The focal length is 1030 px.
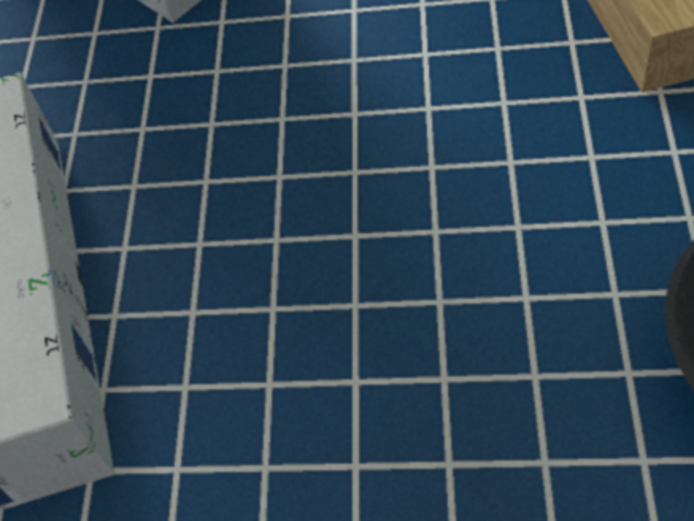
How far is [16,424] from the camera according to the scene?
331 millimetres

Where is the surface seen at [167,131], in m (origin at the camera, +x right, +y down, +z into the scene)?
(-0.081, -0.058, 0.457)

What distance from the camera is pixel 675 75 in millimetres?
436

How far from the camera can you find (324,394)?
381 millimetres

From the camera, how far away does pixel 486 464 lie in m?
0.361

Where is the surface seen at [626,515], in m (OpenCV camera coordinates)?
(0.090, 0.082, 0.348)

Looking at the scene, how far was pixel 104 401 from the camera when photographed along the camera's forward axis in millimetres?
388

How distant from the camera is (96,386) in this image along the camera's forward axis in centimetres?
38.4

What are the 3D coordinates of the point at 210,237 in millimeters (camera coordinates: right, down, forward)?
(-57, -9, 423)

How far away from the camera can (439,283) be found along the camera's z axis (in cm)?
40.1

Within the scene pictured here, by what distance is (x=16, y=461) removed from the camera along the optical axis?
13.48 inches

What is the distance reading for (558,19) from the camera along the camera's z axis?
1.534 ft
